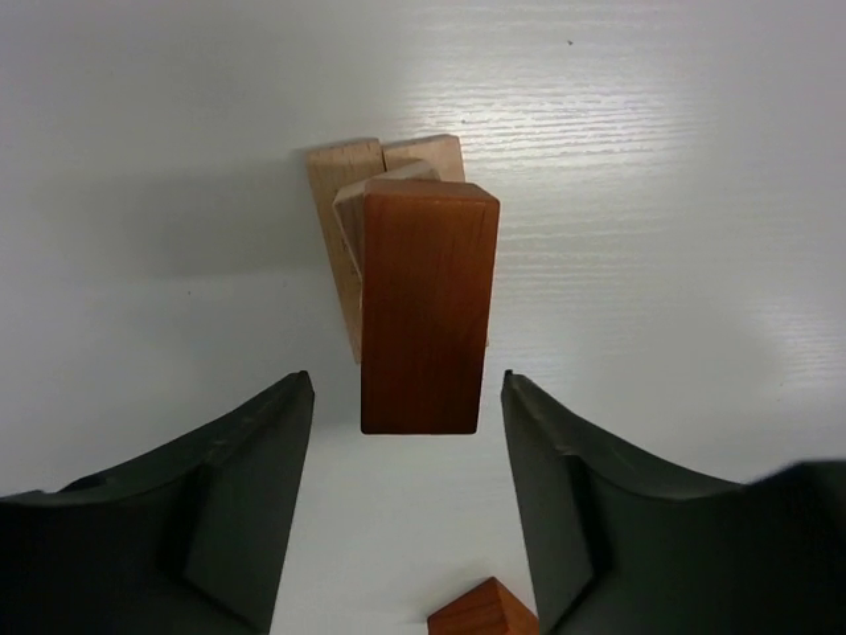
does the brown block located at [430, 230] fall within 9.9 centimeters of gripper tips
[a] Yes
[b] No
a
